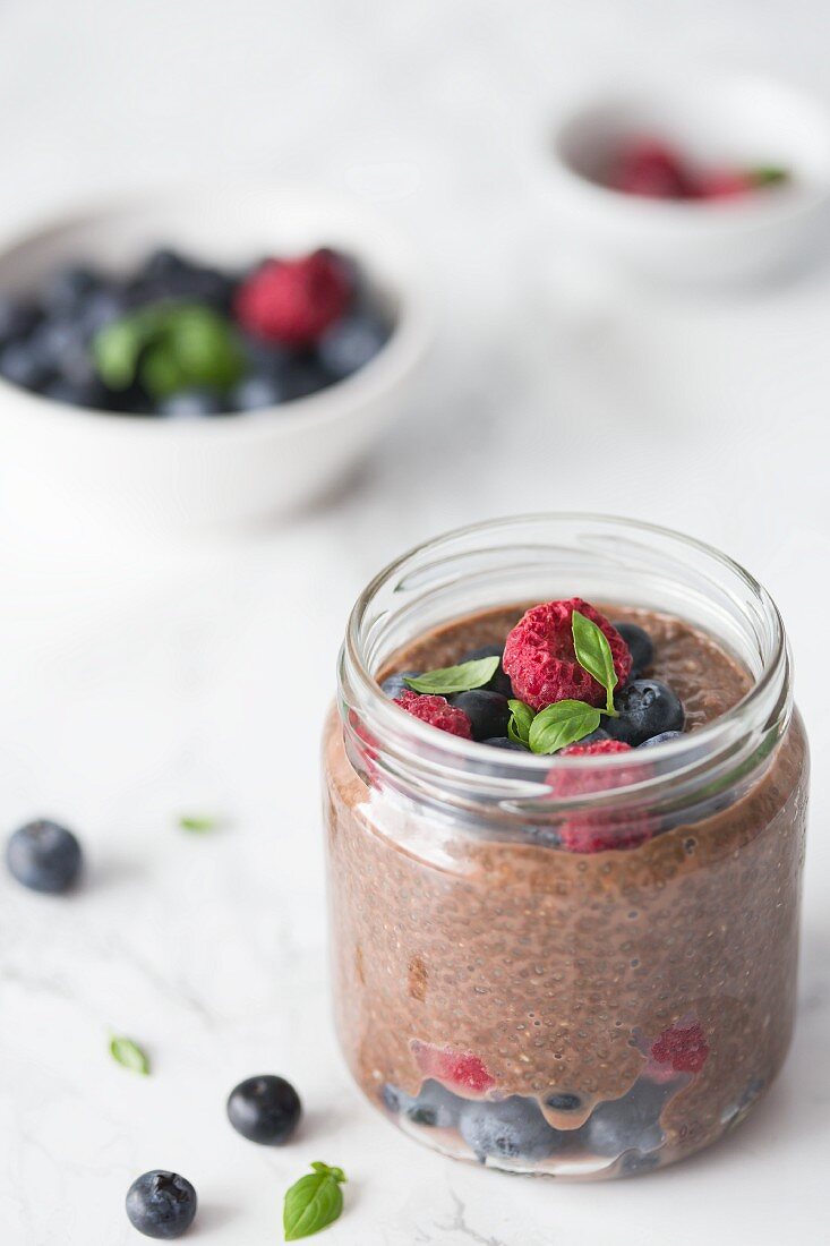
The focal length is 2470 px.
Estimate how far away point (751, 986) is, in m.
0.395
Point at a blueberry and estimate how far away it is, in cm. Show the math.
Position in the image: (507, 1129)
Endpoints: (459, 1123), (557, 1137)
Span in pixels = √((557 − 459)² + (1137 − 1123)²) = 99 px
Real span ≈ 1.6 cm
Depth = focal length × real span ÷ span in pixels = 2470 × 1.6 ÷ 99 = 39.9 cm
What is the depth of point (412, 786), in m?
0.381
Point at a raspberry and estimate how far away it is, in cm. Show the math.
Position in the image: (557, 657)
Endpoints: (503, 658), (630, 653)
Span in pixels = √((630 − 503)² + (658 − 653)²) = 127 px
Real span ≈ 2.0 cm
Depth = focal length × real span ÷ span in pixels = 2470 × 2.0 ÷ 127 = 38.9 cm
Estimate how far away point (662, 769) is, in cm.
36.7
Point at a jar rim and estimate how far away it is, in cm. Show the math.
Position in the image: (535, 765)
Endpoints: (341, 664), (789, 683)
Span in pixels = √((789 − 341)² + (683 − 664)²) = 448 px
Real span ≈ 6.9 cm
Depth = focal length × real span ÷ span in pixels = 2470 × 6.9 ÷ 448 = 38.0 cm
